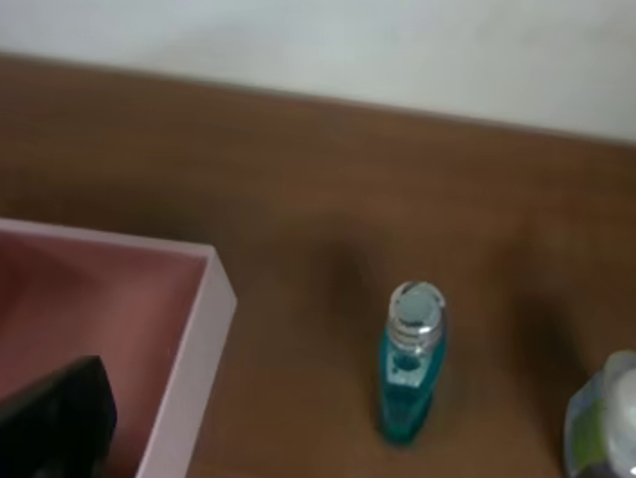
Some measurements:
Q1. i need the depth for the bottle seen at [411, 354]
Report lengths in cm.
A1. 33.4

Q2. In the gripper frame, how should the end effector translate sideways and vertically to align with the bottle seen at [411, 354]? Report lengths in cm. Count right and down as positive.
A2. (0.9, 16.1)

